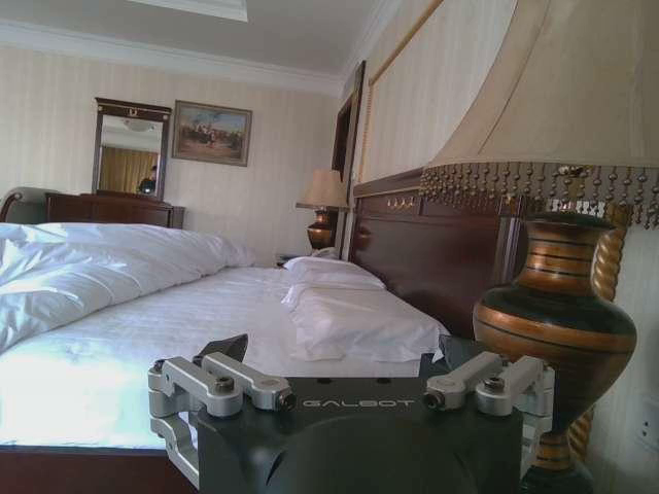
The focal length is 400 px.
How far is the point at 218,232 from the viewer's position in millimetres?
4354

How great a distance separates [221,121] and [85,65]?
143.3 centimetres

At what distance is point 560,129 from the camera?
419 mm

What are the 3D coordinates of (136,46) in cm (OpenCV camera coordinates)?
(-191.6, -207.1, 407.5)

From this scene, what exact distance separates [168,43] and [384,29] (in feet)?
7.767

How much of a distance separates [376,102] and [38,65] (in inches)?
138.84

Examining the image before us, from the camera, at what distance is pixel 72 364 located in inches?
35.13

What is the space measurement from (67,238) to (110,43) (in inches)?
146.56

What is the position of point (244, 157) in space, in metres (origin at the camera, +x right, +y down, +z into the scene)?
(-0.857, -0.984, 4.323)

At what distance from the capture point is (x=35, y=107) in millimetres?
4004

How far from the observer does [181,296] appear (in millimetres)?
1572

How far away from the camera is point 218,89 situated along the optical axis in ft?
13.862

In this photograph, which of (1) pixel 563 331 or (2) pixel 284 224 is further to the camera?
(2) pixel 284 224

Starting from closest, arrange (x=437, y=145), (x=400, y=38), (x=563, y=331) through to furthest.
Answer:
(x=563, y=331), (x=437, y=145), (x=400, y=38)

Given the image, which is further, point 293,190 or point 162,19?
point 293,190

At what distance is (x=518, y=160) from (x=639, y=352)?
502 millimetres

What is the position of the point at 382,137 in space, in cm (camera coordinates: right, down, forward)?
(35.5, -68.9, 246.9)

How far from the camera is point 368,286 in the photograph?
163.6cm

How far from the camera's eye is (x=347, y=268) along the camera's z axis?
216.4cm

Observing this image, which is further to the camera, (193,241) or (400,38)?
(400,38)

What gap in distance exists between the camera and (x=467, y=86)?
140.5 centimetres

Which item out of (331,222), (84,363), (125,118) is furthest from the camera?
(125,118)

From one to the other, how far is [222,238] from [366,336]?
1.253m
